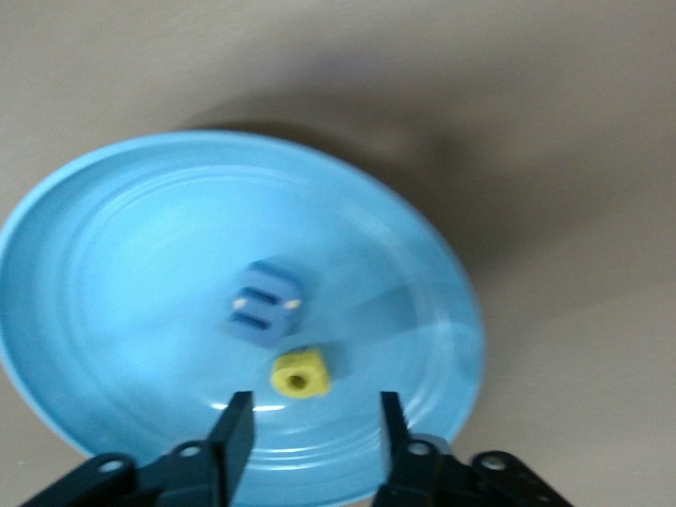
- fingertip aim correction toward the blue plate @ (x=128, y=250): left by 7.7 centimeters, then up by 6.5 centimeters
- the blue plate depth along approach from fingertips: 0.8 centimeters
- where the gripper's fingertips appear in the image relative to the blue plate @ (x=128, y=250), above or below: below
